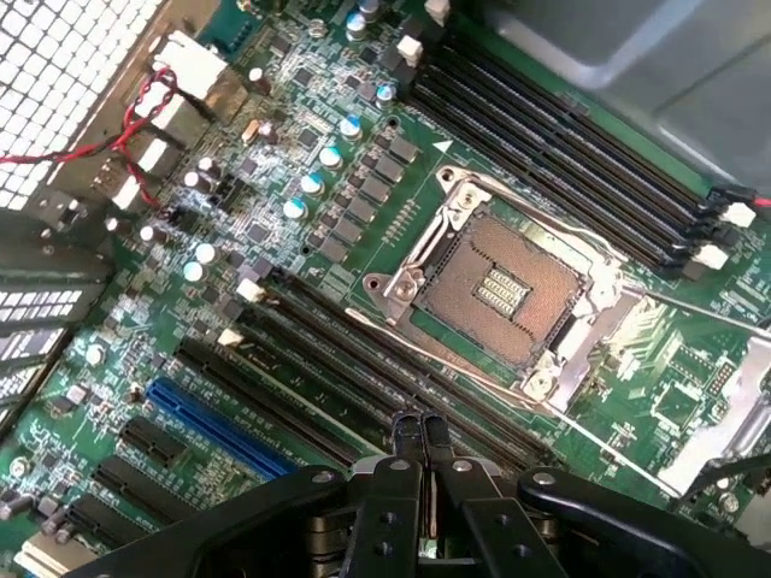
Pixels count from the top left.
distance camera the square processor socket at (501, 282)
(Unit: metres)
About 0.204 metres.
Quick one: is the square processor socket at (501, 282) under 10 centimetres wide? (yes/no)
Yes
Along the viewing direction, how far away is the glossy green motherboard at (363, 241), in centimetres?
About 20.3 centimetres.
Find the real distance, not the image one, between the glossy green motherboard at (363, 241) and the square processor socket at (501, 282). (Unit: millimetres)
About 62 millimetres, straight-line.
